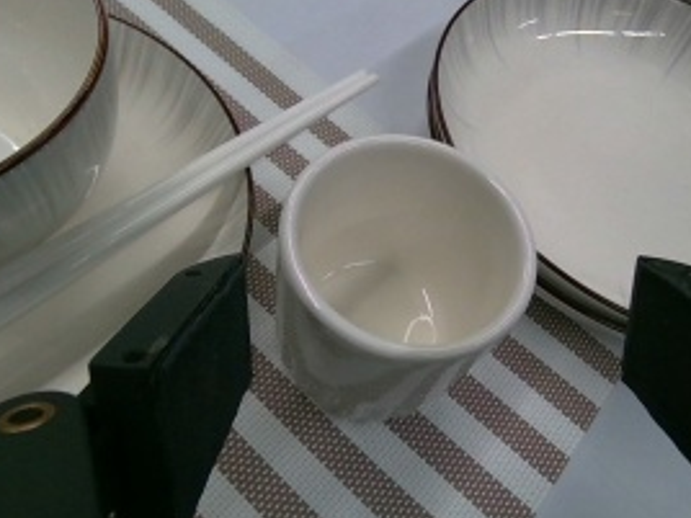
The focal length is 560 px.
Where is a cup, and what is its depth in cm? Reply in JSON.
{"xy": [364, 279], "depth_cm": 19.9}
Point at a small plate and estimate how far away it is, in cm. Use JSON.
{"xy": [174, 122], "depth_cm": 20.2}
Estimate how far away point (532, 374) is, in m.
0.199
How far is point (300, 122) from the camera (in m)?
0.189
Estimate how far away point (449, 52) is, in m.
0.219
